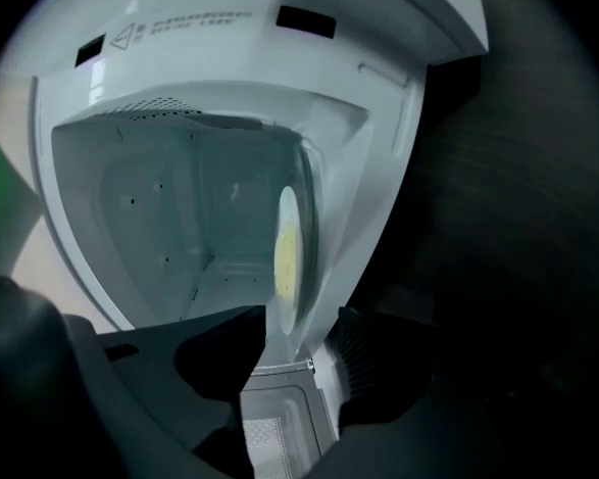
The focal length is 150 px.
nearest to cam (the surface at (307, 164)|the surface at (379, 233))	surface at (379, 233)
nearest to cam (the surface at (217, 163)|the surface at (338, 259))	surface at (338, 259)
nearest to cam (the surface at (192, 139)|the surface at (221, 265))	surface at (192, 139)
